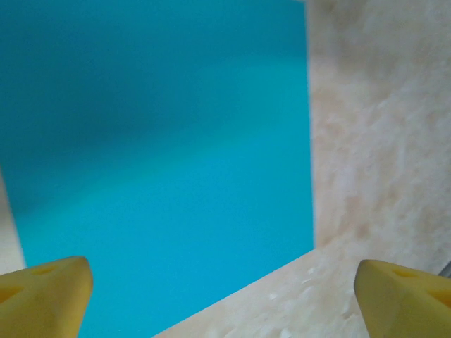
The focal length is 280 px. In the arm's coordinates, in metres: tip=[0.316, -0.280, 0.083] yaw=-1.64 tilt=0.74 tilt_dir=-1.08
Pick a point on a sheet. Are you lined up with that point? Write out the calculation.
Sheet: pixel (155, 162)
Going straight down, the gripper lands at: (145, 226)
Error right in the image ≈ 0.007 m
Error up in the image ≈ 0.034 m
Image right, in the arm's axes = (cos(yaw), sin(yaw)) = (cos(-1.64), sin(-1.64)) = (-0.069, -0.998)
Image up, in the arm's axes = (-sin(yaw), cos(yaw)) = (0.998, -0.069)
Move = error right · image right + error up · image up = 0.007 · (-0.069, -0.998) + 0.034 · (0.998, -0.069) = (0.033, -0.009) m
Target = tip + move = (0.316, -0.280) + (0.033, -0.009) = (0.349, -0.289) m
Distance to move = √(0.033² + (-0.009)²) = 0.034 m
Lined up (within 0.02 m)? 0.034 ≥ 0.02, so no
